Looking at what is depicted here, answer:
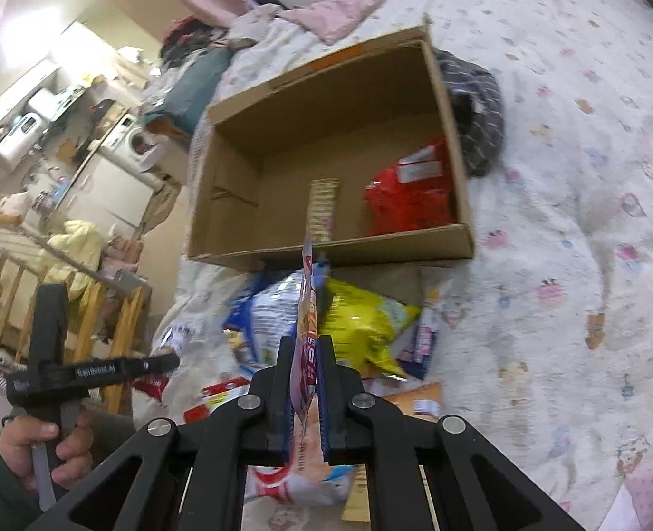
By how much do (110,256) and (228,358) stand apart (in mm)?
2207

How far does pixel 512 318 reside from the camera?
185 millimetres

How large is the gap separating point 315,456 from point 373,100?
1.090 feet

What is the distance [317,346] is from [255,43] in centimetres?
92.4

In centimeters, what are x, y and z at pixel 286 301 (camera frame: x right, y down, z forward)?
(-2.9, 2.6, 21.0)

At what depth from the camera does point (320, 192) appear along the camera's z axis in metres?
0.341

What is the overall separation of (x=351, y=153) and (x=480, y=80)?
0.188 metres

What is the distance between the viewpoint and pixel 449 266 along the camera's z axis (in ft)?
0.774

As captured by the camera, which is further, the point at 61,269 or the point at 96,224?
the point at 96,224

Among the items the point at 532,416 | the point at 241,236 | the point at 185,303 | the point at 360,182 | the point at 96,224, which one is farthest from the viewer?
the point at 96,224

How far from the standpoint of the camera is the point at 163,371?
0.233 metres

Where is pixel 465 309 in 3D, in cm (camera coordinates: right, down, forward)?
(11.1, 3.4, 21.4)

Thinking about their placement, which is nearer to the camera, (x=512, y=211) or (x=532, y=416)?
(x=532, y=416)

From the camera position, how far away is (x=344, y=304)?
0.692ft

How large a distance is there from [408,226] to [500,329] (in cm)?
11.9

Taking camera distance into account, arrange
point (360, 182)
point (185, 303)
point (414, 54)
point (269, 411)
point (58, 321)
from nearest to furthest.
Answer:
point (269, 411) → point (58, 321) → point (414, 54) → point (360, 182) → point (185, 303)

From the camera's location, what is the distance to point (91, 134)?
6.643 ft

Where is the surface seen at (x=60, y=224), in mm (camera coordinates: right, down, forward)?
(-2108, -344, 1596)

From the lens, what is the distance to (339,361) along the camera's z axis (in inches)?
7.87

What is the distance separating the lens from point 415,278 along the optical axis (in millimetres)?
250

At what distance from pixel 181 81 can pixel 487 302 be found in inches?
31.16

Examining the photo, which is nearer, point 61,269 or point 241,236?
point 241,236

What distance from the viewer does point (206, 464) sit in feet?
0.162
